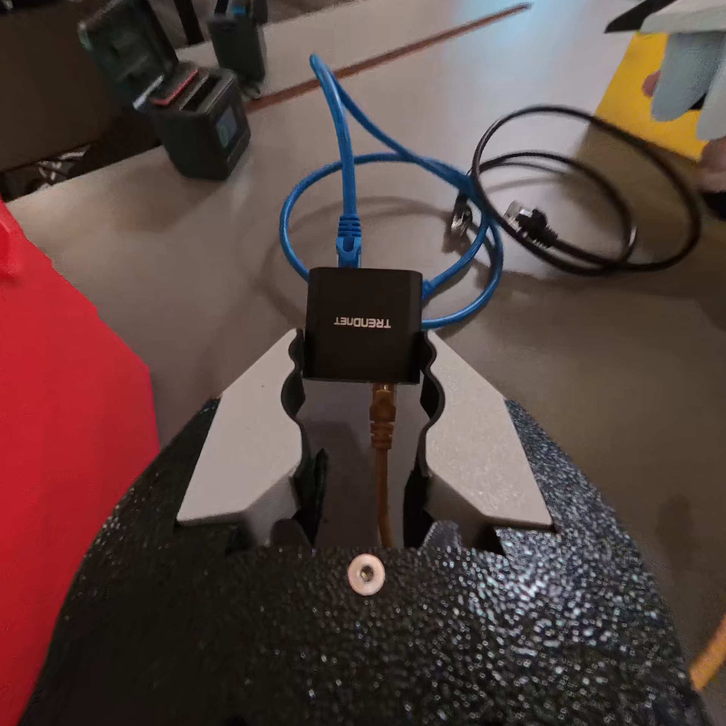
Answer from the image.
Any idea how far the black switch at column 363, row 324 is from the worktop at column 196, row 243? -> Roughly 0.174 metres
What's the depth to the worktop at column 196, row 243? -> Roughly 0.228 metres
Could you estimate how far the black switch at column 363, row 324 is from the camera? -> Roughly 0.132 metres
